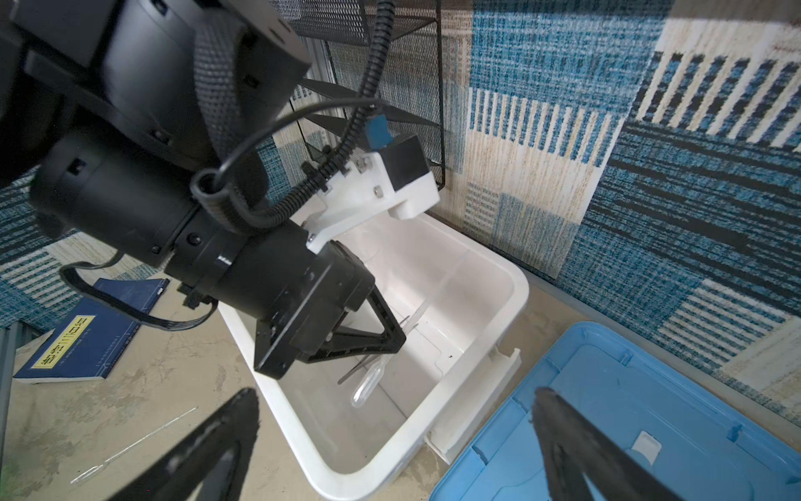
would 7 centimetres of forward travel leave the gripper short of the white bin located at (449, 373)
yes
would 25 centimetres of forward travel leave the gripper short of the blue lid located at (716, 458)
no
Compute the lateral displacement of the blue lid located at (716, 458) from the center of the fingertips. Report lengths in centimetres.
Roughly 33.7 centimetres to the right.
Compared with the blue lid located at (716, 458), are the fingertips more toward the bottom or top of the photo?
The fingertips are closer to the top edge than the blue lid located at (716, 458).
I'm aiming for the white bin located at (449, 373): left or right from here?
Should be right.
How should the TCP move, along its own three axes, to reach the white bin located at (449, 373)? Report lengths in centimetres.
Move 4.3 centimetres to the right, 9.1 centimetres down and 9.1 centimetres forward.
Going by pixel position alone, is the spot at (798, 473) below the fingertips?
Yes.
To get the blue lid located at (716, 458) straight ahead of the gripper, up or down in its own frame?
In gripper coordinates, pointing straight at the blue lid located at (716, 458) requires the gripper to move down.
